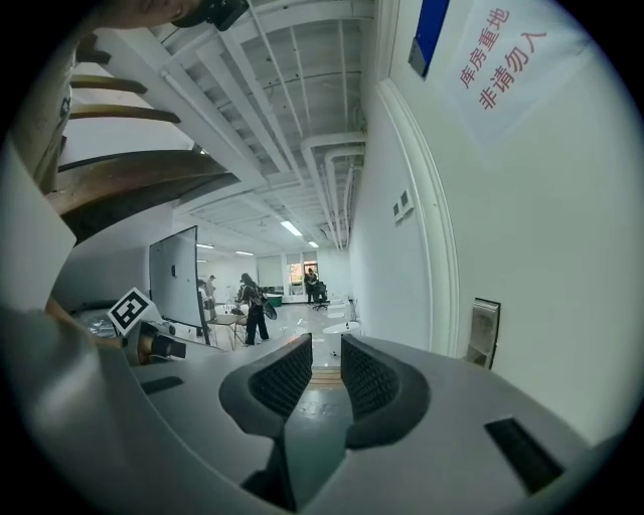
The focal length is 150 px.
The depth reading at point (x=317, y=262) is 4.53 m.
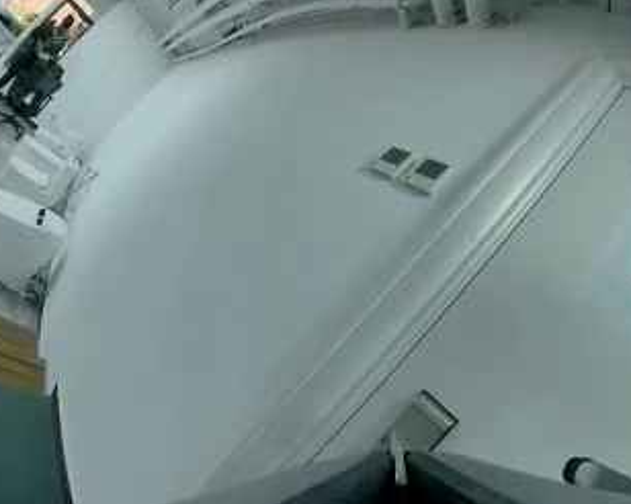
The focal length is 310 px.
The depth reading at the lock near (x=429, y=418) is 0.37 m.
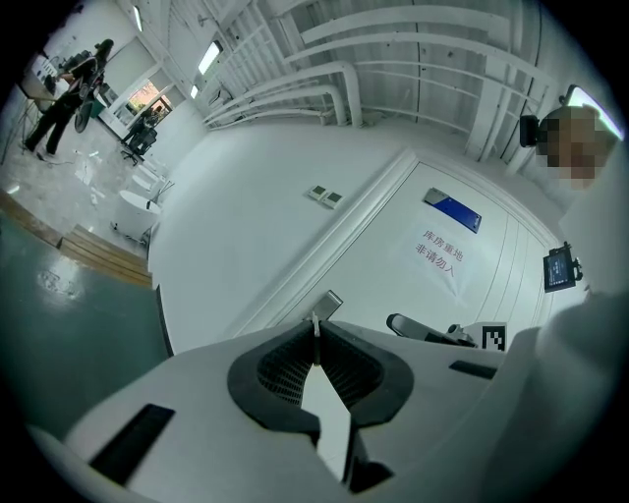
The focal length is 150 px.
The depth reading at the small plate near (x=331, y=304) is 0.54 m.
